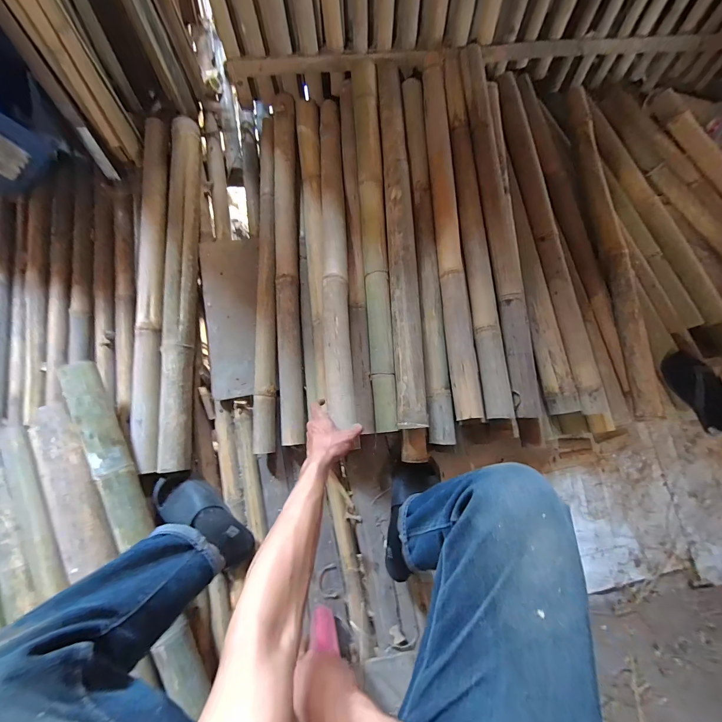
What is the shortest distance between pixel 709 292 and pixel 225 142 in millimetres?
1560

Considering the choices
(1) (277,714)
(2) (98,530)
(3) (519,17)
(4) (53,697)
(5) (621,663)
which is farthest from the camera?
(3) (519,17)

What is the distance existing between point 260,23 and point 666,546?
1.73m

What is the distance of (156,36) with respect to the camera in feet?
2.91

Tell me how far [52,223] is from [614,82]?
5.846ft

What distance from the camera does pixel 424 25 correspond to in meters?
0.92

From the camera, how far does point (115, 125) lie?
2.945ft

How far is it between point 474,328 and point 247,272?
63.9 cm

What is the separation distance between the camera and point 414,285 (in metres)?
0.79

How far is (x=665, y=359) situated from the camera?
36.43 inches

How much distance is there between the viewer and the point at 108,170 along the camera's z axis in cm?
96.2

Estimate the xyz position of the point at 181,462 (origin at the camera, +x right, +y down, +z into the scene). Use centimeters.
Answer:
(-44.0, 24.9, 82.0)

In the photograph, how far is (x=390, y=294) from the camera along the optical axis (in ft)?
2.69

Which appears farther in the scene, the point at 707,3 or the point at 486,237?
the point at 707,3

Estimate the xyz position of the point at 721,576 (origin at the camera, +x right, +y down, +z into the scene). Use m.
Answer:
(0.947, 0.567, 0.878)

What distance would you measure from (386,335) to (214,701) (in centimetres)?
66.0

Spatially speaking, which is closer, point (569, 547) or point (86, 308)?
point (569, 547)

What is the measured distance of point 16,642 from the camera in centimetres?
35.3

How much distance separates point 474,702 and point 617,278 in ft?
3.27

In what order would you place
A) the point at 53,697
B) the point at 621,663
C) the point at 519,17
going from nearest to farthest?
1. the point at 53,697
2. the point at 621,663
3. the point at 519,17

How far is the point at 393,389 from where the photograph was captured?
0.79 m

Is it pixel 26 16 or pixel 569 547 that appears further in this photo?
pixel 26 16

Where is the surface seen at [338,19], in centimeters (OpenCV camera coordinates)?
(-6.0, -90.9, 88.9)
